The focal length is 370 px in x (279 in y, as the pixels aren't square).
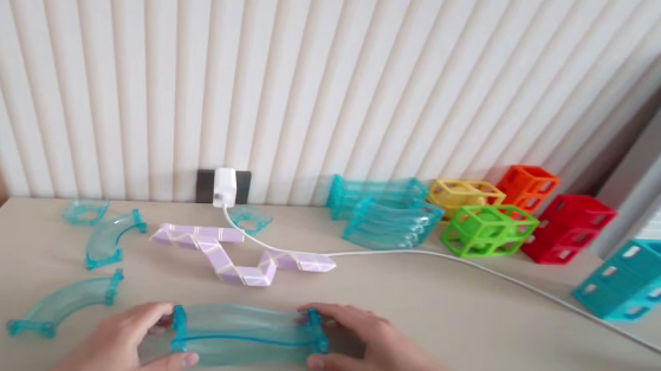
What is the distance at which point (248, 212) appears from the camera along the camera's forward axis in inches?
24.13

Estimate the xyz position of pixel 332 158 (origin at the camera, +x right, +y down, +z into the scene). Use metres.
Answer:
(0.002, -0.058, 0.617)

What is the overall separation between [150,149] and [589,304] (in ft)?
2.16

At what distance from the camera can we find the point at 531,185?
0.69 m

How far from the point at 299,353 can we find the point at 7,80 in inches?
21.54

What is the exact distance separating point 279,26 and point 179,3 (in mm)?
126

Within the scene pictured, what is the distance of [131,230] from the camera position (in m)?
0.53

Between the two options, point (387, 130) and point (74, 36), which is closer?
point (74, 36)

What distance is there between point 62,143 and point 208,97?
24.9 centimetres

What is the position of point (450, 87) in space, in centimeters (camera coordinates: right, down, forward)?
(16.4, -18.3, 54.6)

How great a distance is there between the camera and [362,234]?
0.64 metres

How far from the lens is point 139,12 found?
0.35 m

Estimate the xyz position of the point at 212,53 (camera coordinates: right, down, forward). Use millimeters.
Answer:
(-143, -217, 416)

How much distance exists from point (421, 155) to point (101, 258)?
1.691 feet

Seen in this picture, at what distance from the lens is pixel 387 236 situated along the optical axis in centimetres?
65.5

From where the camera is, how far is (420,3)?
433mm

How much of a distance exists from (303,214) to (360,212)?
118mm

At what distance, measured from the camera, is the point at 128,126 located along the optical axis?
47.7cm

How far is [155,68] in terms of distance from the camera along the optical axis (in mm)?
413
